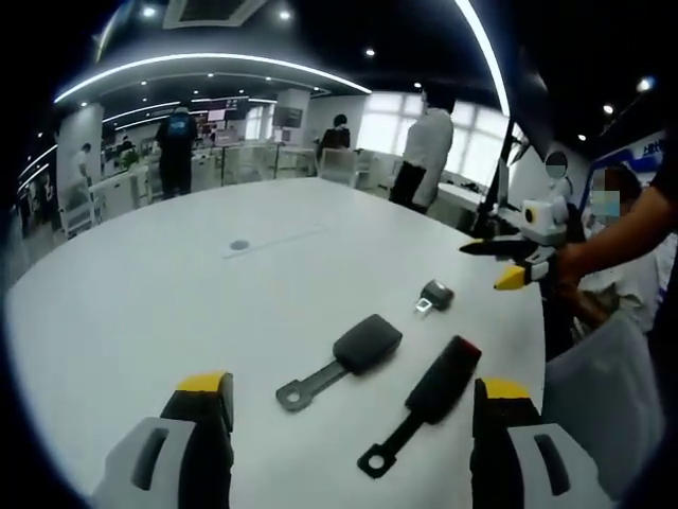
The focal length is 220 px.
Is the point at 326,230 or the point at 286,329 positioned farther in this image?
the point at 326,230

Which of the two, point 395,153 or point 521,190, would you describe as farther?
point 395,153

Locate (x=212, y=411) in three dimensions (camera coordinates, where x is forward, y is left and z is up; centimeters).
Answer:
(6.4, 5.4, -5.5)

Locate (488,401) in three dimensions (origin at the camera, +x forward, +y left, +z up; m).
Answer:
(0.074, -0.063, -0.057)

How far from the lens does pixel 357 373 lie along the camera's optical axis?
22.9 cm

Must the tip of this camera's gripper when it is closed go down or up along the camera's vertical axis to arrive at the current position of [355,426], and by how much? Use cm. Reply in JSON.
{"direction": "down", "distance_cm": 8.8}

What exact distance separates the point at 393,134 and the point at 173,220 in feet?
16.42

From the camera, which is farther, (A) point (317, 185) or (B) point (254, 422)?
(A) point (317, 185)

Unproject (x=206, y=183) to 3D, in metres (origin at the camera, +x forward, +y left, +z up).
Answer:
(2.406, 1.902, 1.184)

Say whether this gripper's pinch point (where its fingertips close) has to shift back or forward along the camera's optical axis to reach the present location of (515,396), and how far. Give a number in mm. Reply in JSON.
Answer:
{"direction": "back", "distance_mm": 44}

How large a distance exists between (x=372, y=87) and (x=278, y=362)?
19.496 ft

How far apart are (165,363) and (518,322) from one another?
585 mm

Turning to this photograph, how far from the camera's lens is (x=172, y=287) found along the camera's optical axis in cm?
27.6

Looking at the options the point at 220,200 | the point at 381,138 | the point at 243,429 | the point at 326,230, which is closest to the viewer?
the point at 243,429

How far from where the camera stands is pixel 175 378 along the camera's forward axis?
0.555 ft

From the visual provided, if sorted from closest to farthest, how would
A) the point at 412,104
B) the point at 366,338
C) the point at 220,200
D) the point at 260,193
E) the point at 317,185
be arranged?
the point at 366,338
the point at 220,200
the point at 260,193
the point at 317,185
the point at 412,104

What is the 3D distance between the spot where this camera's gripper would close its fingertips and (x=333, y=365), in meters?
0.13

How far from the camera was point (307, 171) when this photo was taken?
429.5cm

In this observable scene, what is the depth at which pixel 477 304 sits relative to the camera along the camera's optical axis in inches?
15.19

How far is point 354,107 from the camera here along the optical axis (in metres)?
4.51

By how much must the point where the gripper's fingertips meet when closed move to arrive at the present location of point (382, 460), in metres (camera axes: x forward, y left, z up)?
(0.034, -0.028, -0.112)

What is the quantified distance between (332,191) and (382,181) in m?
3.82

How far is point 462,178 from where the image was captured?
3776 mm

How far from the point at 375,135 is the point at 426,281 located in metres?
5.22

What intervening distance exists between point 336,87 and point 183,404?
6.24m

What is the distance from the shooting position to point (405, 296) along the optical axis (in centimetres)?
37.0

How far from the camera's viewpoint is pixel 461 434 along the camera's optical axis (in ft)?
0.57
